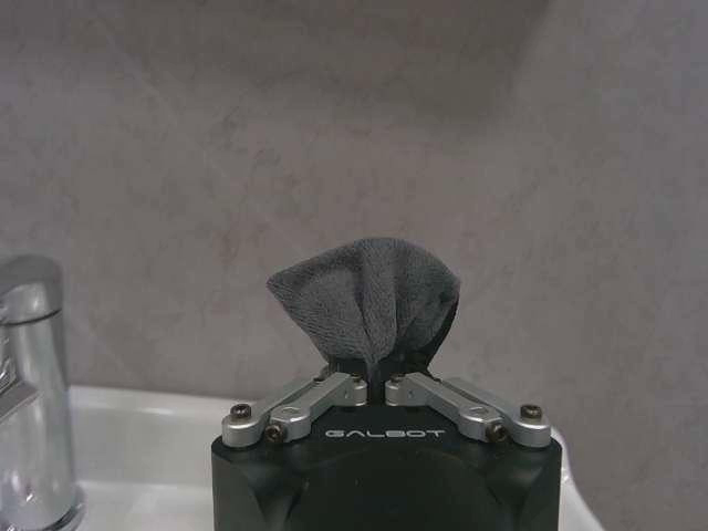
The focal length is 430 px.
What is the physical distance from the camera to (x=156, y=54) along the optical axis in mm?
273

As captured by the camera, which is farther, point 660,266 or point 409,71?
point 660,266

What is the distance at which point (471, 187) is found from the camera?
1.043ft

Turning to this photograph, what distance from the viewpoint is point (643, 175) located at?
0.33m

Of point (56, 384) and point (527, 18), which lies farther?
point (527, 18)

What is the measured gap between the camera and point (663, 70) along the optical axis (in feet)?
1.01

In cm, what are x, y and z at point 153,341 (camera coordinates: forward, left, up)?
(32.5, 14.8, -5.6)

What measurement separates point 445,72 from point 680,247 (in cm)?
24.6

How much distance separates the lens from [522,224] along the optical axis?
13.01 inches

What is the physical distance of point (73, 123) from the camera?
27.9 centimetres

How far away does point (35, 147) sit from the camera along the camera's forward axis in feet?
0.92

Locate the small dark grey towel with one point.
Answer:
[365, 298]

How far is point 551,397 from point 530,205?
0.17 m

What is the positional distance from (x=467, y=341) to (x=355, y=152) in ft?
0.58

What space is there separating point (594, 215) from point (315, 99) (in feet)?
0.76

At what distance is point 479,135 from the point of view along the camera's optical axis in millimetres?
308

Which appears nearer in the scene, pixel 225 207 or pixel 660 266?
pixel 225 207

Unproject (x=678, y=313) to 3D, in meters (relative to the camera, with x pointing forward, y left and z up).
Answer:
(0.367, -0.287, -0.039)
